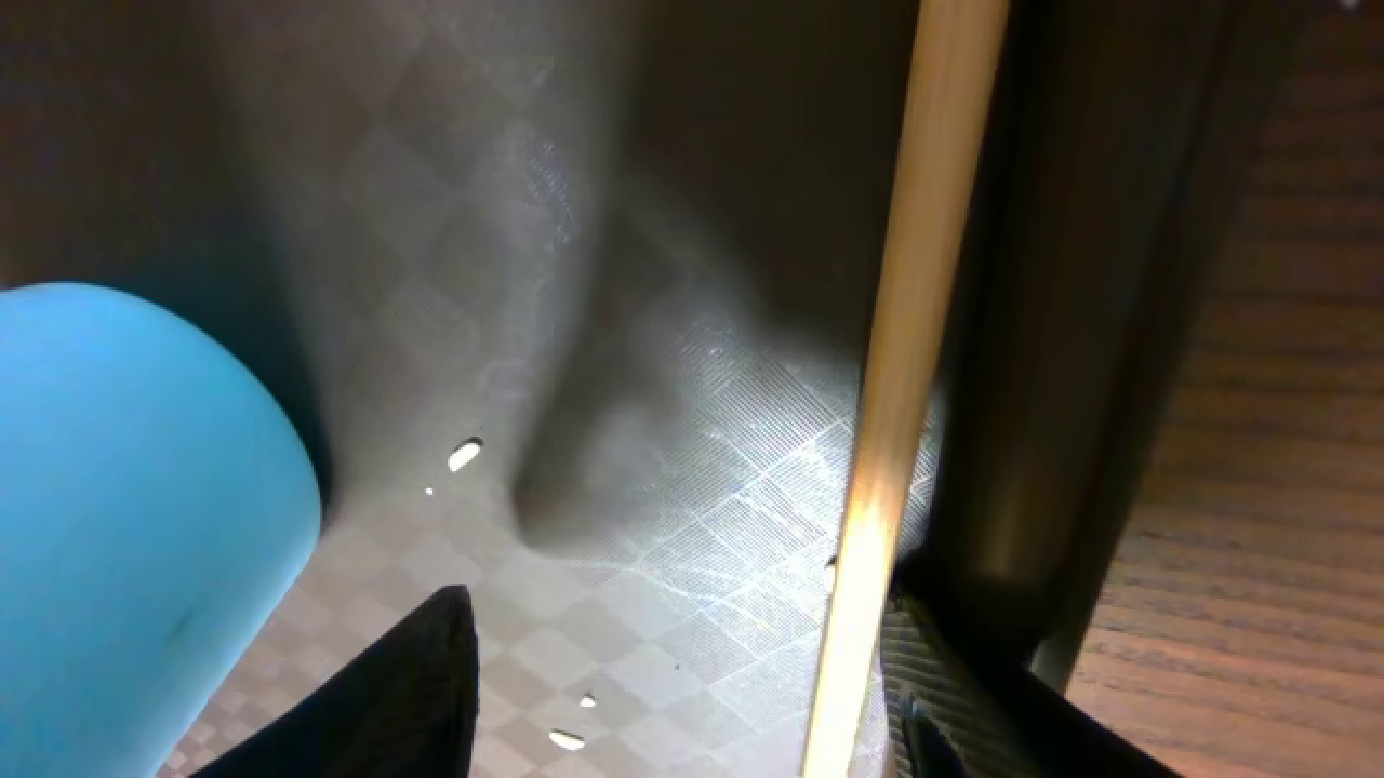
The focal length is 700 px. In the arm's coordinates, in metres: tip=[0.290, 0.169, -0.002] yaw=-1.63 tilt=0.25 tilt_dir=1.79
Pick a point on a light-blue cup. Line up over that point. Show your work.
Light-blue cup: at (161, 504)
Spot straight below the gripper: (700, 593)
Gap right in the picture ≈ -0.062 m
Gap up in the picture ≈ 0.022 m
Picture right, in the arm's axes = (cos(yaw), sin(yaw)) = (cos(-1.63), sin(-1.63)) = (-0.059, -0.998)
Picture up, in the arm's axes = (-sin(yaw), cos(yaw)) = (0.998, -0.059)
Move = gap right * picture right + gap up * picture up = -0.062 * (-0.059, -0.998) + 0.022 * (0.998, -0.059) = (0.026, 0.061) m
Goal = tip + move = (0.290, 0.169) + (0.026, 0.061) = (0.316, 0.230) m
Distance to move = sqrt(0.026^2 + 0.061^2) = 0.066 m
Already lined up (within 0.02 m)? 0.066 >= 0.02, so no
